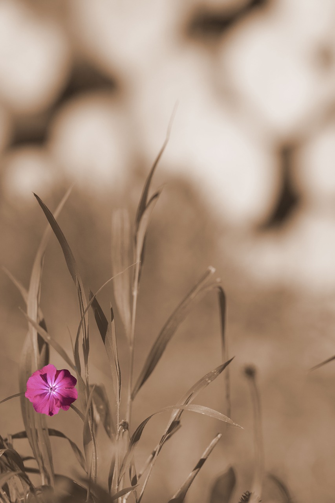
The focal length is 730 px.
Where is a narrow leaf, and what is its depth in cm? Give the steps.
Position in the image: (121, 265)
Edge pixels: (118, 209), (127, 337)
Size in pixels = sqrt((127 - 118)^2 + (337 - 209)^2) = 128 px
True size ≈ 7.3 cm
Distance from the camera = focal length * true size / size in pixels = 730 * 7.3 / 128 = 41.6 cm
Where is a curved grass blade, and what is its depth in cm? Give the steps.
Position in the image: (76, 281)
Edge pixels: (35, 193), (86, 384)
Size in pixels = sqrt((86 - 35)^2 + (384 - 193)^2) = 198 px
True size ≈ 9.9 cm
Distance from the camera = focal length * true size / size in pixels = 730 * 9.9 / 198 = 36.5 cm
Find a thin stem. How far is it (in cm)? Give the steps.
Position in the image: (132, 344)
Edge pixels: (129, 427), (138, 261)
Size in pixels = sqrt((138 - 129)^2 + (427 - 261)^2) = 166 px
True size ≈ 9.1 cm
Distance from the camera = focal length * true size / size in pixels = 730 * 9.1 / 166 = 40.0 cm
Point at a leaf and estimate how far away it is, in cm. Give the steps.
Position in the image: (225, 345)
Edge pixels: (218, 285), (229, 416)
Size in pixels = sqrt((229 - 218)^2 + (416 - 285)^2) = 131 px
True size ≈ 7.5 cm
Distance from the camera = focal length * true size / size in pixels = 730 * 7.5 / 131 = 41.8 cm
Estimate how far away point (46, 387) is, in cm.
36.3
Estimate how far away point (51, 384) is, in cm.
36.3
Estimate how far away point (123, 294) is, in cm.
41.0
